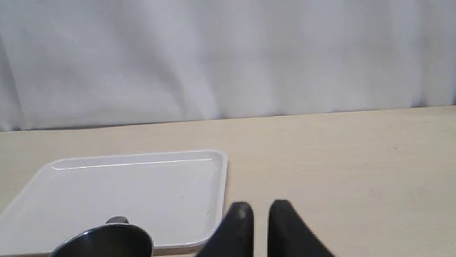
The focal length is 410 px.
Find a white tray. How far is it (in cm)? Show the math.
Pixel: (169, 193)
Opposite edges: (5, 210), (223, 197)
Size in the image = √((223 − 5)² + (210 − 197)²) = 218 px
Real size ≈ 27.4 cm
Distance from the camera = focal length × real size / size in the image = 410 × 27.4 / 218 = 51.5 cm
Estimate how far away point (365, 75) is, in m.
0.696
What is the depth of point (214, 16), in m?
0.647
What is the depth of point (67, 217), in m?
0.509
